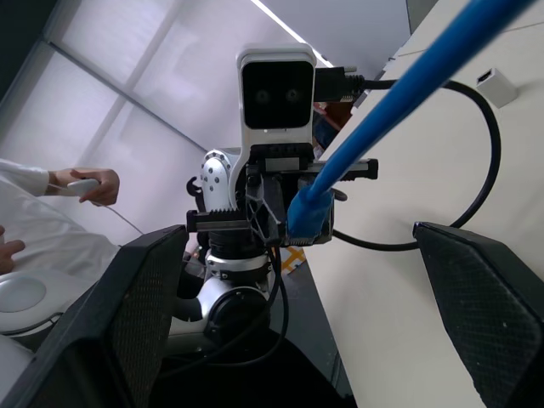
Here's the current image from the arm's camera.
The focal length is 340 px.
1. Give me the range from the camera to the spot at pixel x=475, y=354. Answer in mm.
72 millimetres
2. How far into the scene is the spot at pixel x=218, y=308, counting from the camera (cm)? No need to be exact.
33 centimetres
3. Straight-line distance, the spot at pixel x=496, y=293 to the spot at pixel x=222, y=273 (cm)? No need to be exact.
30 centimetres
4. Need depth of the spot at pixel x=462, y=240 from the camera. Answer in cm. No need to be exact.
8 centimetres
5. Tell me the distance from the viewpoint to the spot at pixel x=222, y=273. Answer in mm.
346 millimetres
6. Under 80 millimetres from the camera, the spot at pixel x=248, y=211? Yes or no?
No
